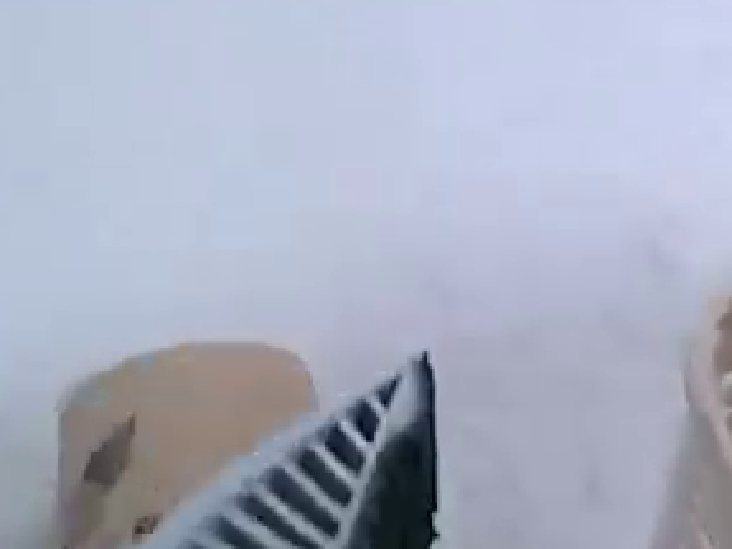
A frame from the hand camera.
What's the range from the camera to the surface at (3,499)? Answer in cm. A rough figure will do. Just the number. 28
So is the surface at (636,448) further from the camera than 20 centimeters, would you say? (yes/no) Yes
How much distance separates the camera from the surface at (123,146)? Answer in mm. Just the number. 305
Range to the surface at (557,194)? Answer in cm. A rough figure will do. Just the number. 30
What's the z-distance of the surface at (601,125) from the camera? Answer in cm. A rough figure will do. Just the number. 30
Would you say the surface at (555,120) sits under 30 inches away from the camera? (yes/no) Yes
